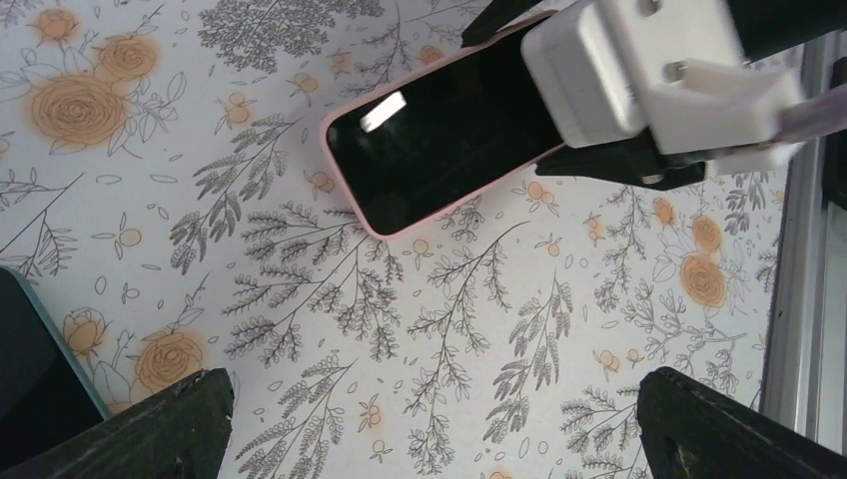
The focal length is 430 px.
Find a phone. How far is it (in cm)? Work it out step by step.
Pixel: (430, 137)
Edge pixels: (430, 64), (490, 184)
Apparent size = sqrt((490 - 430)^2 + (184 - 64)^2) = 134 px
Real size: about 6.6 cm
Depth = focal length * real size / apparent size = 430 * 6.6 / 134 = 21.2 cm
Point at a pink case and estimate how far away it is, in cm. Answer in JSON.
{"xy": [448, 59], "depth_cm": 21.1}
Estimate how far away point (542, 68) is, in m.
0.135
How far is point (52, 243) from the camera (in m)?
0.200
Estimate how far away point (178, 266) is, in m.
0.213
